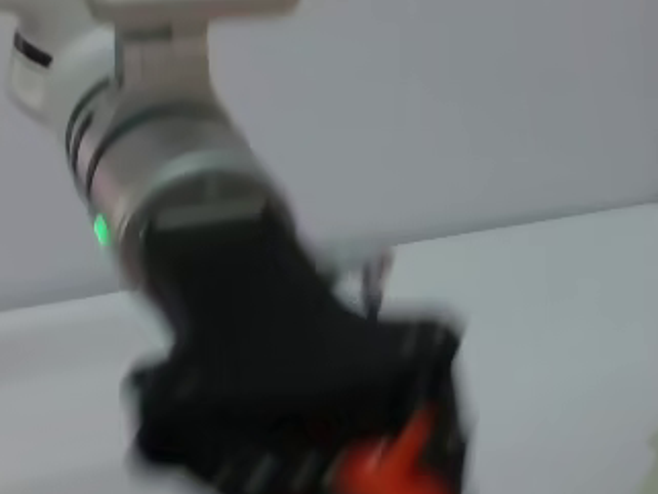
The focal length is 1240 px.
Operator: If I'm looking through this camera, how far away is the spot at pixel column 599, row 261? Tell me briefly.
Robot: Maybe 88 centimetres.
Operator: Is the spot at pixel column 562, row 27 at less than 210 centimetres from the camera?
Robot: Yes
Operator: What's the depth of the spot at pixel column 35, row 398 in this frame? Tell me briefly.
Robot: Its depth is about 74 centimetres.
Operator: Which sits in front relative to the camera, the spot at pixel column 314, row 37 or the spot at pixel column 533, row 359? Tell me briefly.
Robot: That would be the spot at pixel column 533, row 359.
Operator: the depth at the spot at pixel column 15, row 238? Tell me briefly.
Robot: The spot at pixel column 15, row 238 sits about 88 centimetres away.
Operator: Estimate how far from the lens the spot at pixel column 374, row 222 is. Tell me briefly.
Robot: The spot at pixel column 374, row 222 sits about 94 centimetres away.
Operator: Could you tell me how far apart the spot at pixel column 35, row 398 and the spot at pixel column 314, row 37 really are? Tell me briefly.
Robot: They're about 32 centimetres apart.
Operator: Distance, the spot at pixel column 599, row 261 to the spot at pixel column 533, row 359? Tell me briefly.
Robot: About 17 centimetres.
